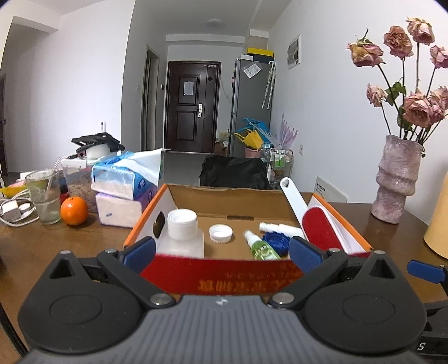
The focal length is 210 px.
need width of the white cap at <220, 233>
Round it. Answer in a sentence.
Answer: Edge to edge, the white cap at <220, 233> spans 4 cm.
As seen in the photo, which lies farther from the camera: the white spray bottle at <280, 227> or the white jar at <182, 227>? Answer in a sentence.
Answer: Comparing the white jar at <182, 227> and the white spray bottle at <280, 227>, the more distant object is the white spray bottle.
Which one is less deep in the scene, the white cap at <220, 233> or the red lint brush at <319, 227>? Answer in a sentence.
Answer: Comparing how far the white cap at <220, 233> and the red lint brush at <319, 227> are from the camera, the nearer is the red lint brush.
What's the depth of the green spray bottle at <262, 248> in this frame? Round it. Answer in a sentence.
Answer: The camera sees the green spray bottle at <262, 248> at a depth of 30 cm.
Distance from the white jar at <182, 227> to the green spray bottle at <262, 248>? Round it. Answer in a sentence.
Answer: The real-world distance between the green spray bottle at <262, 248> and the white jar at <182, 227> is approximately 12 cm.
